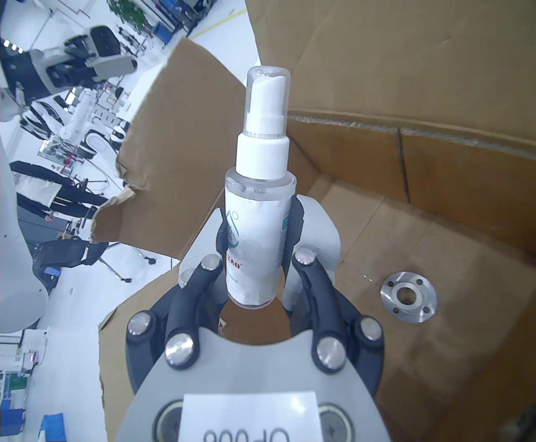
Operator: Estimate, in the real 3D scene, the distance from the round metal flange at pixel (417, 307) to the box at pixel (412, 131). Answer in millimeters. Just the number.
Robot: 182
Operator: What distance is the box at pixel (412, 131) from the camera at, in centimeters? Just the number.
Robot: 13.4
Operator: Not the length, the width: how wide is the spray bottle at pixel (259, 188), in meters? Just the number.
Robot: 0.037
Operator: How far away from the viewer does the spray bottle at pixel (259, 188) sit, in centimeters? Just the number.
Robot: 9.8
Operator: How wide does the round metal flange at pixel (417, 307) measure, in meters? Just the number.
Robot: 0.057
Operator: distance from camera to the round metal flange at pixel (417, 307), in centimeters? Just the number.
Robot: 20.2
